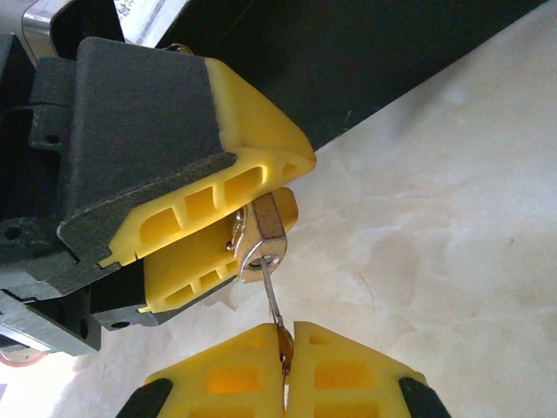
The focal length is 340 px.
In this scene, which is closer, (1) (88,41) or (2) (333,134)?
(1) (88,41)

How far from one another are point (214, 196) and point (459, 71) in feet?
0.344

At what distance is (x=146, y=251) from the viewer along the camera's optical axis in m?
0.083

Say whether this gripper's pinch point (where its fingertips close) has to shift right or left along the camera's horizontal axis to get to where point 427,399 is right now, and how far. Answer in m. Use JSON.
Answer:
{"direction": "right", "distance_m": 0.025}

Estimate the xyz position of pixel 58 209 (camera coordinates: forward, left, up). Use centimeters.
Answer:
(6.5, 4.2, 0.1)

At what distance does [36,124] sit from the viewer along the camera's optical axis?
7.8 cm

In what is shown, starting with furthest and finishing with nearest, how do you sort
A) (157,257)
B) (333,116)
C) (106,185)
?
(333,116)
(157,257)
(106,185)

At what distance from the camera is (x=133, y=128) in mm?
74

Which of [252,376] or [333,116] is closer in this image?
[252,376]

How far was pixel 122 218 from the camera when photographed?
0.069 m

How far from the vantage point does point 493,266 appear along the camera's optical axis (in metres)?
0.095

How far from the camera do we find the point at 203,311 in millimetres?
196

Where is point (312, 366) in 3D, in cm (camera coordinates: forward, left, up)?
(6.9, -0.7, -3.1)

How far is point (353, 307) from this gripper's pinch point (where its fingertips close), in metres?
0.040

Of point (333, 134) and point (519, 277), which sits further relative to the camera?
point (333, 134)

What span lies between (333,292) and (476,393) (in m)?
0.057

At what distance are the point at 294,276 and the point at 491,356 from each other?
0.264ft

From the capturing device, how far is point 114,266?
80 millimetres

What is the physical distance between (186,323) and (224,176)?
15.1 centimetres

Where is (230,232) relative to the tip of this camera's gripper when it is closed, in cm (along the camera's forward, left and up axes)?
(2.3, 1.7, 2.9)

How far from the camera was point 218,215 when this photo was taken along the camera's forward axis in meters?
0.091

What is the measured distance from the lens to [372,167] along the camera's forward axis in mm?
141

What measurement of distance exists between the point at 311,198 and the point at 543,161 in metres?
0.089

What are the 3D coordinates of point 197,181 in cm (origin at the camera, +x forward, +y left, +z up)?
(7.5, 1.8, 0.7)

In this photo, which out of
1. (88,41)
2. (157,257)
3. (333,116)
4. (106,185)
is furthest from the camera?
(333,116)

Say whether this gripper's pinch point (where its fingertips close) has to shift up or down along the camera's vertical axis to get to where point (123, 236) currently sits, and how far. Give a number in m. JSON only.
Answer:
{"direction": "up", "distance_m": 0.030}

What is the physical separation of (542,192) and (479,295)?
0.033 m
